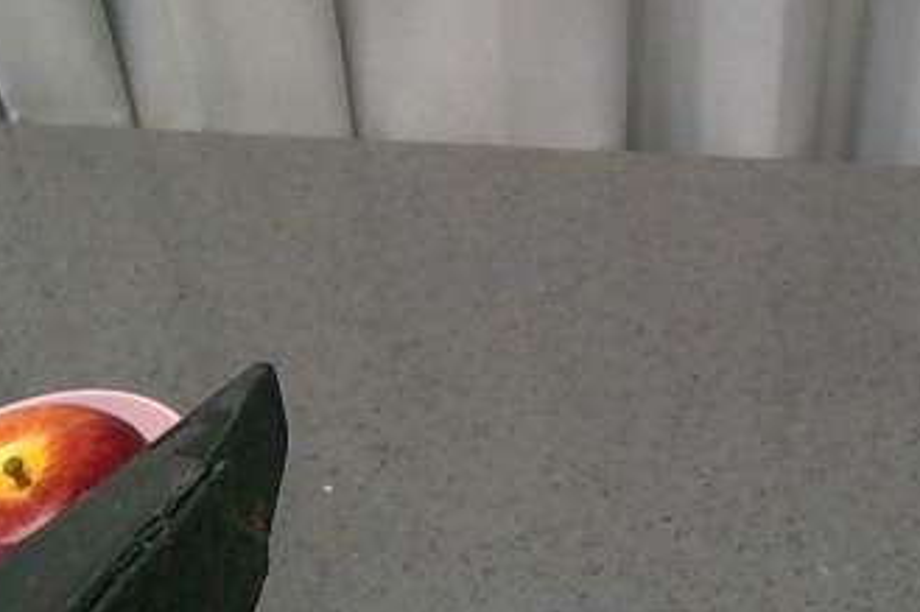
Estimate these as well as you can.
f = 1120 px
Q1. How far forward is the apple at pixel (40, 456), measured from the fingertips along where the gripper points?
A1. 7.1in

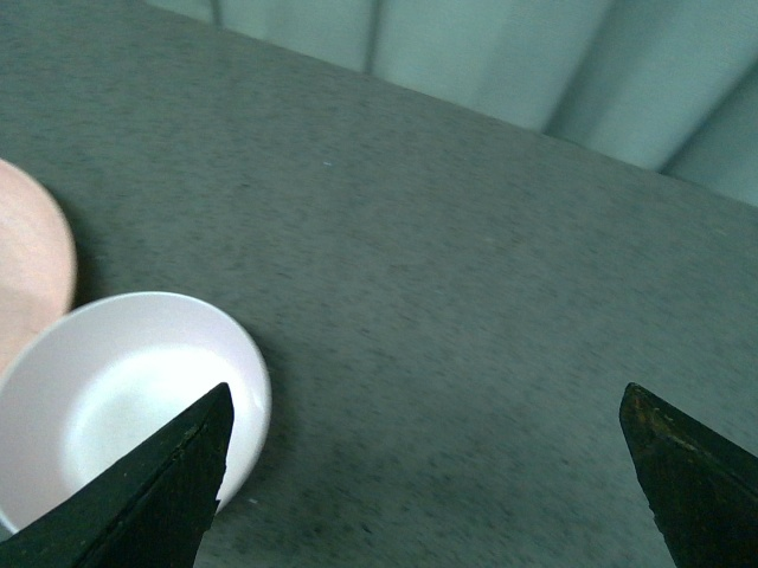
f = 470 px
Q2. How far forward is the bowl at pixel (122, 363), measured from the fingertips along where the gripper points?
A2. 4.7in

